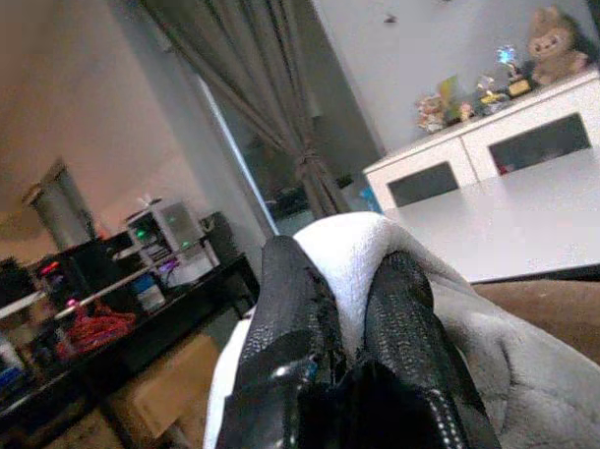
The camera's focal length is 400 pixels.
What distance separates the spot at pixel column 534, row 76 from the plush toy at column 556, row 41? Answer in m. ~0.103 metres
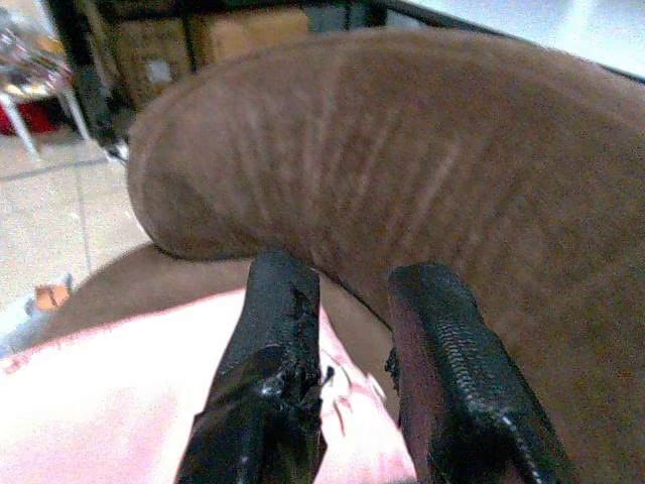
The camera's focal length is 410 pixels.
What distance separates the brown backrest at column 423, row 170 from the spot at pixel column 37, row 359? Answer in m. ~0.441 metres
